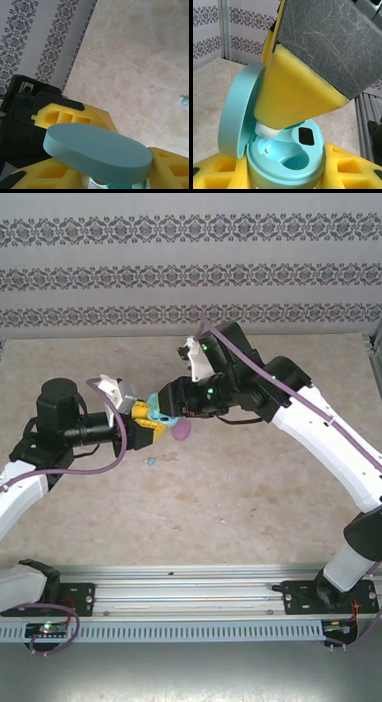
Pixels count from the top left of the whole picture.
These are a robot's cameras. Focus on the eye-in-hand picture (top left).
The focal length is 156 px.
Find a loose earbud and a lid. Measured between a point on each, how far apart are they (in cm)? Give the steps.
Loose earbud: at (186, 101), depth ≈ 34.8 cm
Lid: at (98, 151), depth ≈ 7.1 cm
Difference across the image ≈ 16.4 cm
Depth difference = 34.8 - 7.1 = 27.7 cm
Straight-line distance = √(difference across the image² + depth difference²) = √(16.4² + 27.7²) = 32.2 cm
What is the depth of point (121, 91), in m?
0.48
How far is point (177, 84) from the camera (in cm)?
37.5
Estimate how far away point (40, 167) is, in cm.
6.7
